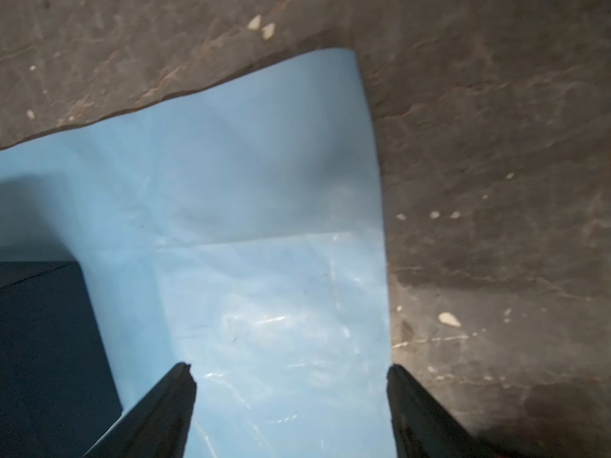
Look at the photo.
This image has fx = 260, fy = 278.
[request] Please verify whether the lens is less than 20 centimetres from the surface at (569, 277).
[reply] yes
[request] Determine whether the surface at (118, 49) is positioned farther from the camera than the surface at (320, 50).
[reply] yes
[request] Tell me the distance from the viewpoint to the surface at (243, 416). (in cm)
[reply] 16.9 centimetres
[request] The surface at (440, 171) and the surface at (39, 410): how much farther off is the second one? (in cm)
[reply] 4.0 centimetres
